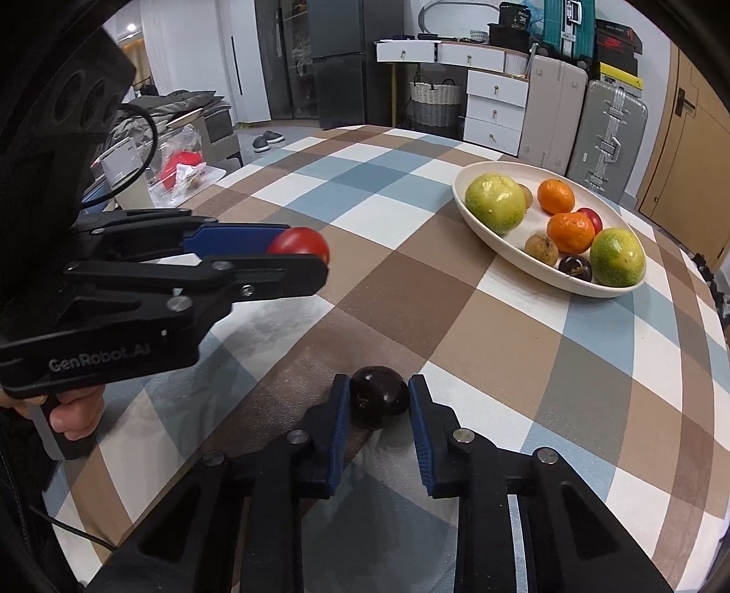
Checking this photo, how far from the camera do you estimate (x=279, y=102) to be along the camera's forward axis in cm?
200.7

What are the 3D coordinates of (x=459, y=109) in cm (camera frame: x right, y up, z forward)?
(51.2, 130.7, 136.5)

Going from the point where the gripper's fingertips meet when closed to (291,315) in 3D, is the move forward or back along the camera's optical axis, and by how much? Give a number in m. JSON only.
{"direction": "forward", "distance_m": 0.038}

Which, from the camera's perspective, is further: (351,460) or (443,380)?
(443,380)

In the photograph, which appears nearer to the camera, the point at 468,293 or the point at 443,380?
the point at 443,380

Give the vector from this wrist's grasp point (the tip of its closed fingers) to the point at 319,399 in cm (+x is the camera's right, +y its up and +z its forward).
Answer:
(-3.1, -0.5, 0.5)

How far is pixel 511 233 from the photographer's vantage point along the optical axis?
208mm

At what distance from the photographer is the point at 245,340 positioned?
0.16m

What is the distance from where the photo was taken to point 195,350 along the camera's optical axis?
65 millimetres

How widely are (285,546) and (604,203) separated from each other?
36.2 cm

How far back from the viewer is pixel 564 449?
0.354ft

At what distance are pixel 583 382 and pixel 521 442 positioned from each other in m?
0.06

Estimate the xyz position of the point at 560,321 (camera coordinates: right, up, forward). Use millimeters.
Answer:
(120, -4, 157)

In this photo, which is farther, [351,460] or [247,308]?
[247,308]

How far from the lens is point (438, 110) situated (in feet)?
4.44

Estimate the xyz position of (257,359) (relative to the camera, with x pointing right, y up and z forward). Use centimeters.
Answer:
(-6.9, -2.5, 14.8)

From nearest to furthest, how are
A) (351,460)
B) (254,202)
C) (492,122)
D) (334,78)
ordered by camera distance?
(351,460)
(254,202)
(492,122)
(334,78)

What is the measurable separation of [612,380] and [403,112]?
7.103ft

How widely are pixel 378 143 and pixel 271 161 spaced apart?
16.1cm

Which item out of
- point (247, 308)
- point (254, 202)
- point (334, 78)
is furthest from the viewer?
point (334, 78)

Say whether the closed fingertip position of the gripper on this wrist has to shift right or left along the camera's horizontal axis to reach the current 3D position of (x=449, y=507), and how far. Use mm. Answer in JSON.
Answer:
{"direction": "right", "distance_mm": 30}

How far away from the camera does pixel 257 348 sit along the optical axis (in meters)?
0.15

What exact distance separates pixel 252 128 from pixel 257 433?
3434mm

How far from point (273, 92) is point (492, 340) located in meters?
3.02

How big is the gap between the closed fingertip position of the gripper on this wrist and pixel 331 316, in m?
0.06

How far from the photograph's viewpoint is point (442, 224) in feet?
0.72

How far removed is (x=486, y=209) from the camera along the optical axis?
17.6 cm
